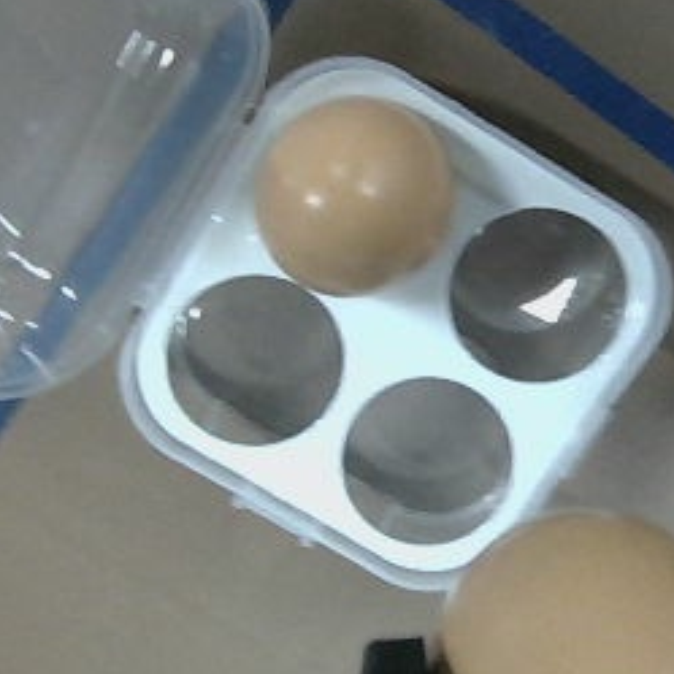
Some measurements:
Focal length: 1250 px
The width across the brown egg at column 353, row 190 works out to forty-two millimetres.
From the lens, the brown egg at column 353, row 190 is about two hundred fifty-three millimetres away.
